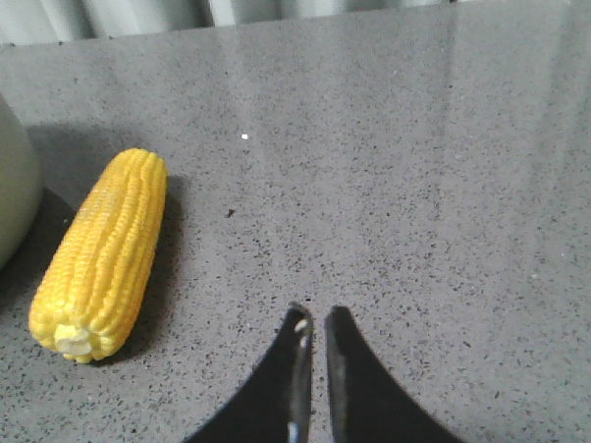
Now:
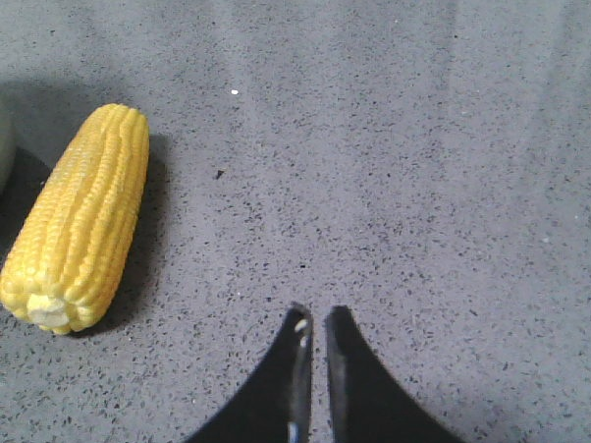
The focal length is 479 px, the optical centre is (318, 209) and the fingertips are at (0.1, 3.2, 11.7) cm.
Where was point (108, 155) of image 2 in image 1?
[130, 196]
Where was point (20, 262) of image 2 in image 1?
[50, 295]
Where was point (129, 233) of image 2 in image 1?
[147, 268]
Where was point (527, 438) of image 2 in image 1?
out of view
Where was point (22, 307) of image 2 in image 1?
[49, 337]
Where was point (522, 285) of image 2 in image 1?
[512, 318]
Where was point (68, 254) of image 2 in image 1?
[94, 287]
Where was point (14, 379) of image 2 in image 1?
[37, 405]
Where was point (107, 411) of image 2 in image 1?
[125, 435]
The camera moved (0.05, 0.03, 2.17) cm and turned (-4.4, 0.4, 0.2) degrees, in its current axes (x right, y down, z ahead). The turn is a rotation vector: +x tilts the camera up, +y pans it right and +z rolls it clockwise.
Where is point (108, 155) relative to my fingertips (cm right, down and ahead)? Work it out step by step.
In image 1: (130, 196)
Lens distortion: small
Corrected for the turn = (130, 196) rotated by (4.4, -0.4, -0.2) degrees = (125, 160)
Parallax in x = 125 − 108 = 17 px
Pixels from centre = 125 − 318 = -193 px
Depth = (focal length × move right − pixels from centre × move ahead) / parallax = (479 × 0.05 − (-193) × 2.17) / 17 = (23.95 − (-418.81)) / 17 = 442.76 / 17 = 26.0 cm
Right of the camera = (x − centre x) × depth / focal length = (108 − 318) × 26.0 / 479 = -11.4 cm
Down from the camera = (y − centre y) × depth / focal length = (155 − 209) × 26.0 / 479 = -2.9 cm
From the fingertips = (right, down, depth) − fingertips = (-11.4, -2.9, 26.0) − (0.1, 3.2, 11.7) = (-11.5, -6.1, 14.3) cm
Between the fingers? no
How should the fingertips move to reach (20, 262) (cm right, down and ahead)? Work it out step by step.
In image 1: (50, 295)
Lens distortion: small
Corrected for the turn = (50, 295) rotated by (4.4, -0.4, -0.2) degrees = (49, 259)
Parallax in x = 49 − 20 = 29 px
Pixels from centre = 49 − 318 = -269 px
Depth = (focal length × move right − pixels from centre × move ahead) / parallax = (479 × 0.05 − (-269) × 2.17) / 29 = (23.95 − (-583.73)) / 29 = 607.68 / 29 = 21.0 cm
Right of the camera ≈ -12.9 cm
Down from the camera ≈ 2.3 cm
From the fingertips = (right, down, depth) − fingertips = (-12.9, 2.3, 21.0) − (0.1, 3.2, 11.7) = (-13.0, -0.9, 9.3) cm
Between the fingers? no
